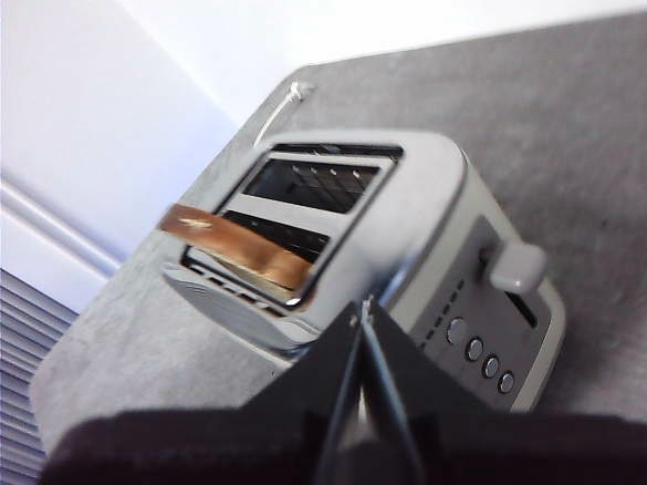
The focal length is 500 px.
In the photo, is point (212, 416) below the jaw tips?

Yes

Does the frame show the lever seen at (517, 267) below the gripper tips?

No

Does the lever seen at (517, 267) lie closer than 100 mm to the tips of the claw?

No

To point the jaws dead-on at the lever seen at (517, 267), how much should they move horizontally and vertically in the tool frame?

76 mm to the right; 41 mm down

